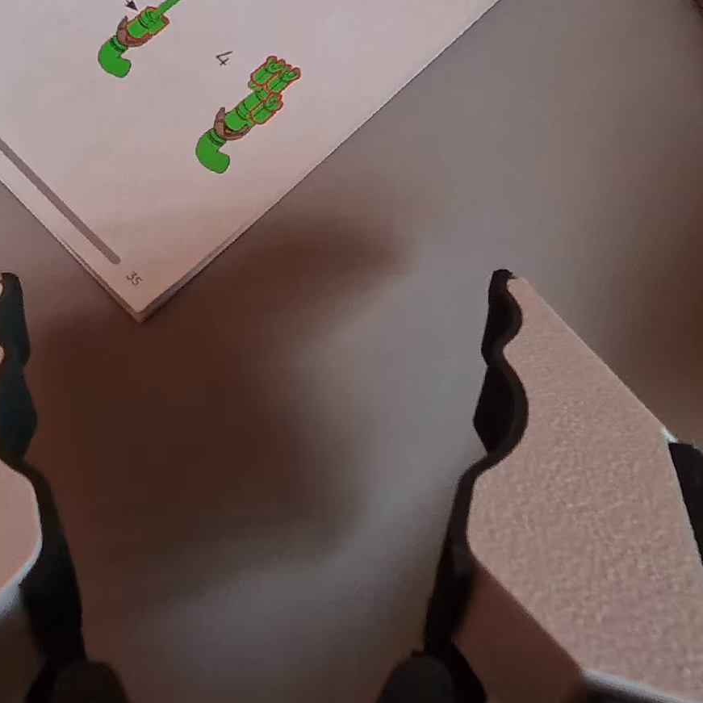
The camera's distance to the surface at (x=670, y=39) is greater than its distance to the surface at (x=463, y=421) by 30mm.
Seen from the camera, the surface at (x=435, y=464) lies at a depth of 165mm.
How much farther the surface at (x=361, y=211) is than the surface at (x=469, y=529) from the camera: 95mm.
